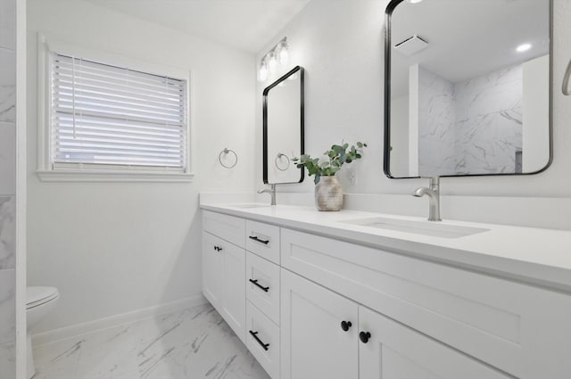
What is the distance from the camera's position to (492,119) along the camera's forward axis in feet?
3.38

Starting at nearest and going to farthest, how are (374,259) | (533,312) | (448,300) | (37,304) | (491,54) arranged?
(533,312), (448,300), (374,259), (491,54), (37,304)

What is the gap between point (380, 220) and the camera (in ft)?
4.09

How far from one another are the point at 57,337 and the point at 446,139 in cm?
266

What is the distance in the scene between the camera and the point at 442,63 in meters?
1.20

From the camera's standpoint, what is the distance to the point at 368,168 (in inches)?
59.9

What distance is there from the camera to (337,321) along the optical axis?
0.89 meters

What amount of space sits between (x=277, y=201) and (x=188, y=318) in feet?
3.82

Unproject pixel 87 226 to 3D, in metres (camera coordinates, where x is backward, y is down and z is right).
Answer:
(-1.92, 0.27, -1.44)

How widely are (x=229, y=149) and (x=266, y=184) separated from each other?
0.48 meters

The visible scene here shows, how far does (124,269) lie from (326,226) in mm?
1844

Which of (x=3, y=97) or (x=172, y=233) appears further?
(x=172, y=233)

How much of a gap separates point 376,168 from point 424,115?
35 centimetres

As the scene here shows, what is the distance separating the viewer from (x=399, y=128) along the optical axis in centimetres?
135

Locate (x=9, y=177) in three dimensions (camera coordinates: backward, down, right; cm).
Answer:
(-84, -4, -88)

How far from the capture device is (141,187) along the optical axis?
2102mm

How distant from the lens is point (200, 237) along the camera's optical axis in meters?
2.34

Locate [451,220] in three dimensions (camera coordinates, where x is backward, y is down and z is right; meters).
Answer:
(-1.10, 0.13, 0.69)

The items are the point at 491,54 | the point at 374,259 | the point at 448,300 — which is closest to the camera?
the point at 448,300

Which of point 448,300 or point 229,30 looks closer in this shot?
point 448,300

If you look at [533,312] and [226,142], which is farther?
[226,142]

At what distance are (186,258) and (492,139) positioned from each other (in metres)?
2.22

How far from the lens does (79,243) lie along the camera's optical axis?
1.89 metres
